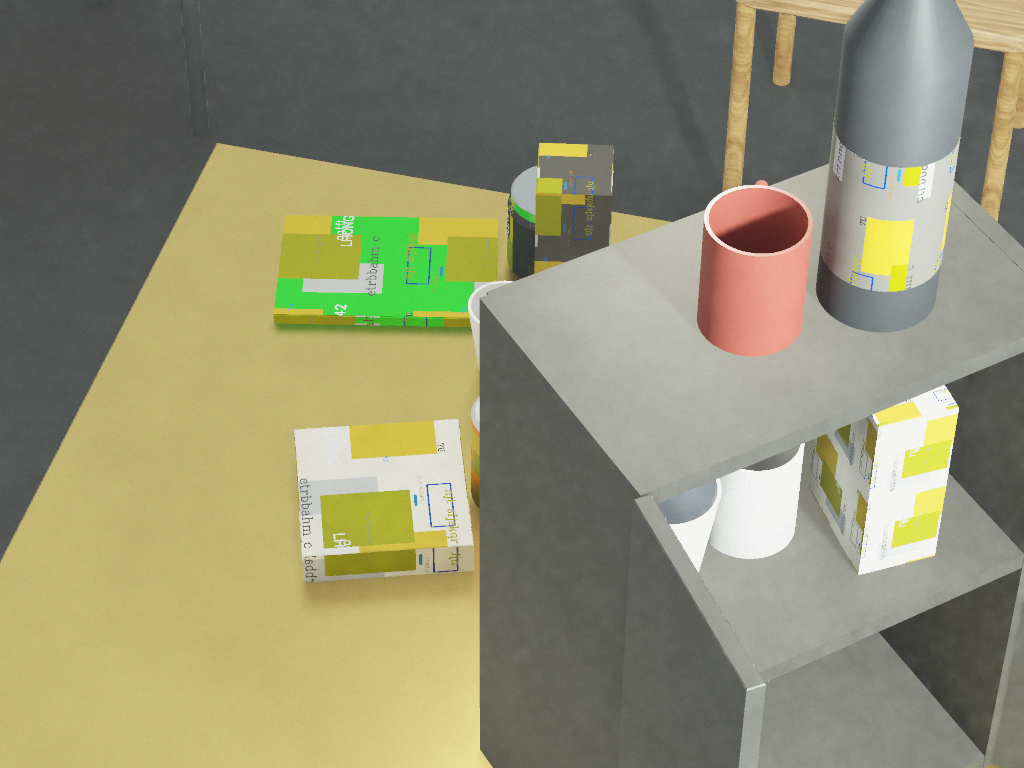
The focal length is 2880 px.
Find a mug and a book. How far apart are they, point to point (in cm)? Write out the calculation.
Mug: at (754, 269), depth ≈ 200.2 cm
Book: at (383, 269), depth ≈ 288.9 cm
Offset in the image plane ≈ 29.9 cm
Depth offset = 288.9 − 200.2 = 88.7 cm
Total distance = √(offset in the image plane² + depth offset²) = √(29.9² + 88.7²) = 93.6 cm
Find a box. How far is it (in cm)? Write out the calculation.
Pixel: (383, 500)
Edges: (299, 505), (467, 495)
Apparent size = √((467 − 299)² + (505 − 495)²) = 168 px
Physical size ≈ 15.3 cm
Distance = focal length × physical size / apparent size = 2880 × 15.3 / 168 = 262.3 cm
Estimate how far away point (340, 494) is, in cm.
263.4
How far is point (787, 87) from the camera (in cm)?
460.3
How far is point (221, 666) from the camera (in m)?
2.534
